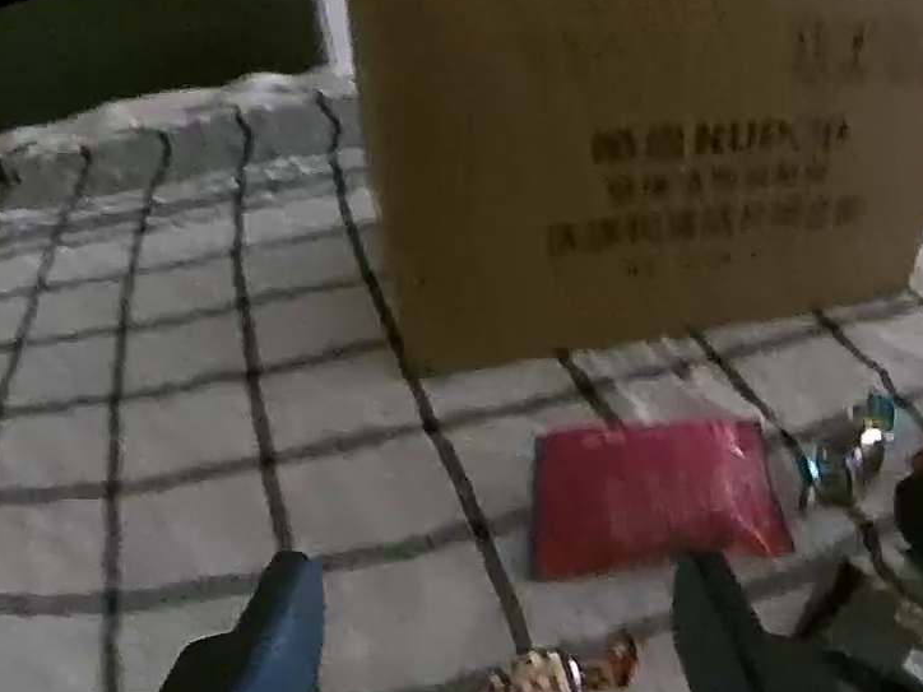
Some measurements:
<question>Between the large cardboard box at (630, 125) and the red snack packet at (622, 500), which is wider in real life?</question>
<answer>large cardboard box</answer>
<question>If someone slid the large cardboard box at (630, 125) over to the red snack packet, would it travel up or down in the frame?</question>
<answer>down</answer>
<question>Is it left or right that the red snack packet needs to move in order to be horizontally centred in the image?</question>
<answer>left</answer>
